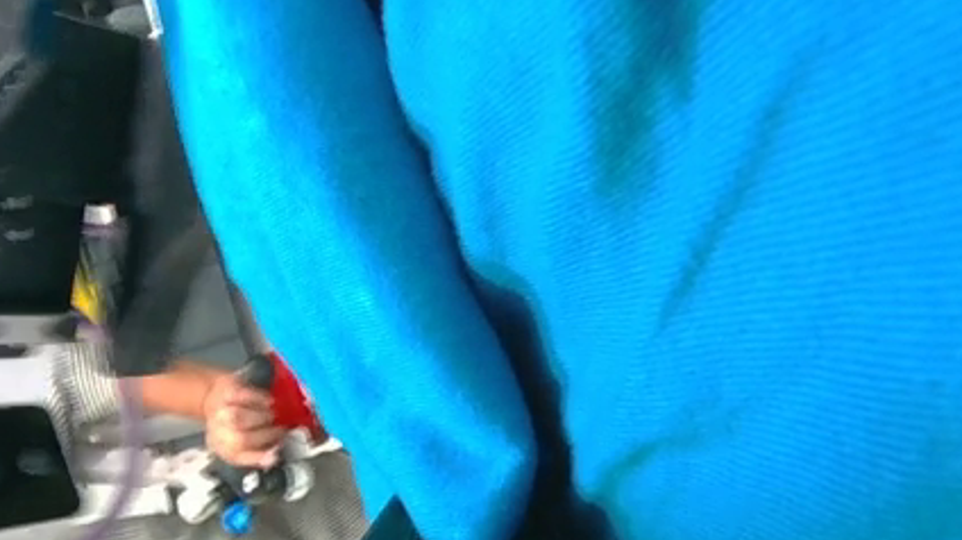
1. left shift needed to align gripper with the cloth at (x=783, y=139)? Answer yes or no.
No
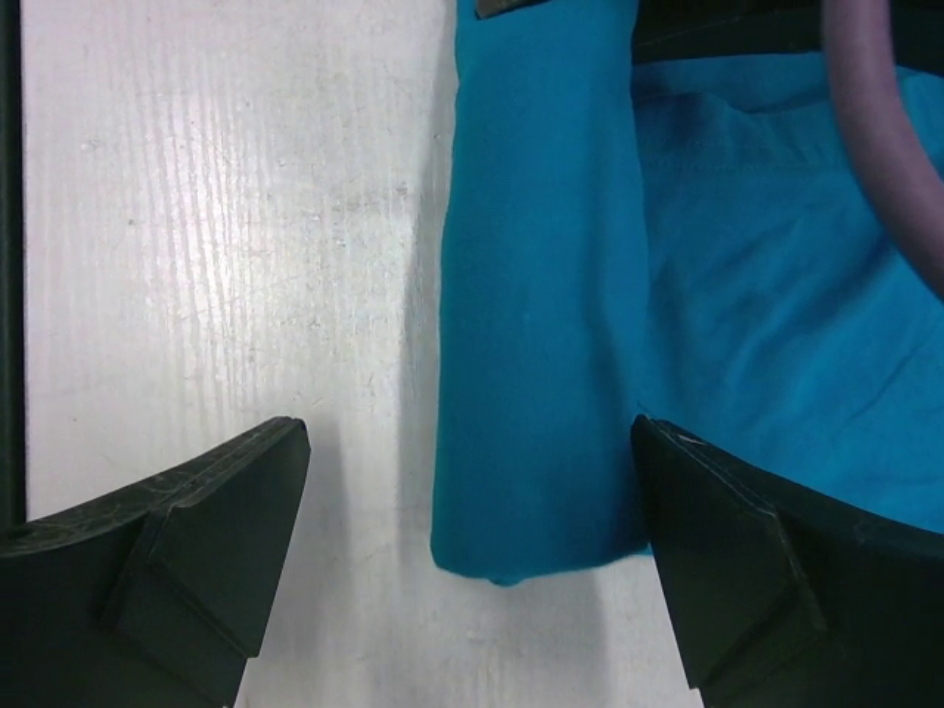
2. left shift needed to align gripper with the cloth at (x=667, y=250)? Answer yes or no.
No
